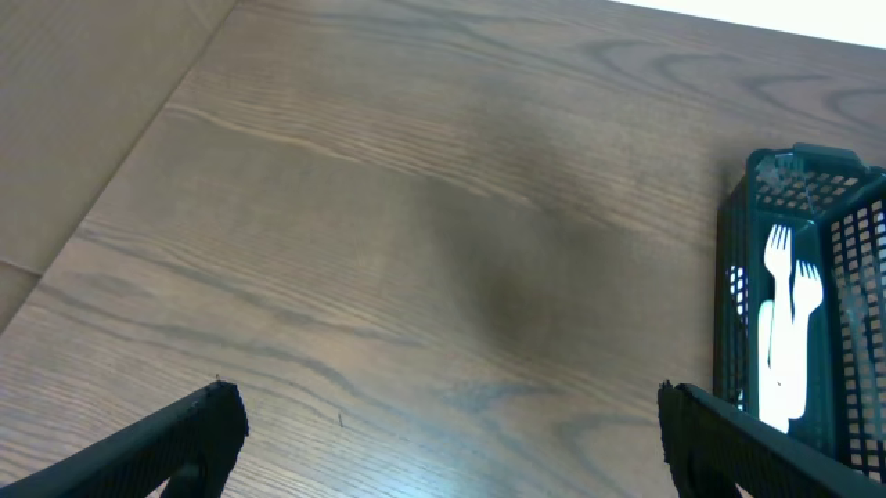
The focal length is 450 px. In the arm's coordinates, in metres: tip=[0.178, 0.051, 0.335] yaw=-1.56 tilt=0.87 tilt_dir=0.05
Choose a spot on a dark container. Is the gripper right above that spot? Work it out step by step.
Dark container: pixel (731, 318)
Going straight down, the gripper lands at: (459, 437)
Offset right in the image ≈ 0.250 m
Offset up in the image ≈ 0.099 m
Image right, in the arm's axes = (cos(yaw), sin(yaw)) = (cos(-1.56), sin(-1.56)) = (0.011, -1.000)
Image up, in the arm's axes = (-sin(yaw), cos(yaw)) = (1.000, 0.011)
Move = offset right × image right + offset up × image up = 0.250 × (0.011, -1.000) + 0.099 × (1.000, 0.011) = (0.102, -0.249) m
New position = tip + move = (0.178, 0.051) + (0.102, -0.249) = (0.280, -0.198) m
Length of the move = √(0.102² + (-0.249)²) = 0.269 m
Lined up (within 0.02 m)? 0.269 ≥ 0.02, so no
